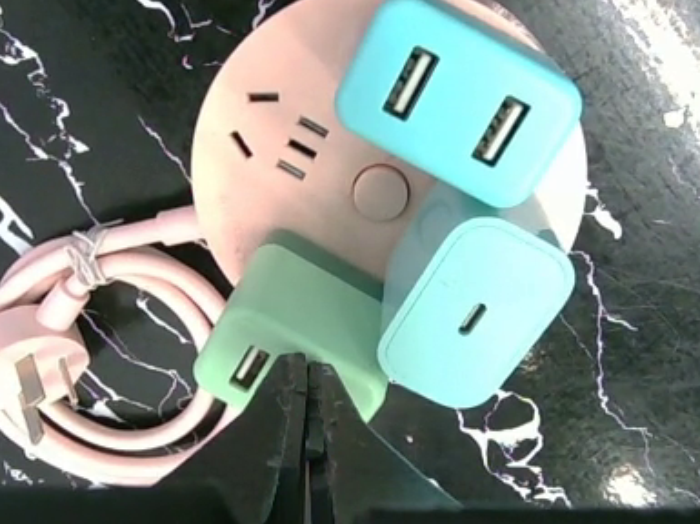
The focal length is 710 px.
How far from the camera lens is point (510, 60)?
123 mm

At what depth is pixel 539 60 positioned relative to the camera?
0.12m

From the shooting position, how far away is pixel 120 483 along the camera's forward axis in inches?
10.36

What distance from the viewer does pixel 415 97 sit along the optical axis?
4.97 inches

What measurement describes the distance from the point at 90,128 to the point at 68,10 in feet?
0.11

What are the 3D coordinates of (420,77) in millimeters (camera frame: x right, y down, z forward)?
(12, -32, 125)

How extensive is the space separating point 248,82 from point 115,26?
0.06 m

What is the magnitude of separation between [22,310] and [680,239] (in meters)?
0.20

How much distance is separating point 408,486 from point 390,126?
69mm

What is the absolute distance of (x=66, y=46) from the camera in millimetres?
205

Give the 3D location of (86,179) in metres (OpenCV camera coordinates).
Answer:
(-0.084, -0.026, 0.222)

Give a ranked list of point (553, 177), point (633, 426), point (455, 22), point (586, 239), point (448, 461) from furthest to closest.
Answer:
point (633, 426) → point (586, 239) → point (553, 177) → point (455, 22) → point (448, 461)

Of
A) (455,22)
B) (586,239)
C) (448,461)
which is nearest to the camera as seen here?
(448,461)

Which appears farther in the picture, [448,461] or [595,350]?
[595,350]

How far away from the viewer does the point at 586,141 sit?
198 mm

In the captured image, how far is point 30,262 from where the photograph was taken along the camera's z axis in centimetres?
22.4

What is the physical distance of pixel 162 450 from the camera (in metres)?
0.28

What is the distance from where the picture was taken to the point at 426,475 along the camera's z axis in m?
0.09

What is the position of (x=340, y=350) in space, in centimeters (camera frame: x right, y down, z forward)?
(-0.2, 1.9, 15.3)

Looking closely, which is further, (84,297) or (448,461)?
(84,297)

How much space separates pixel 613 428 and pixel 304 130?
144mm

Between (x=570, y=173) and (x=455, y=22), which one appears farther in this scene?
(x=570, y=173)

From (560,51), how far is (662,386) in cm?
11.1
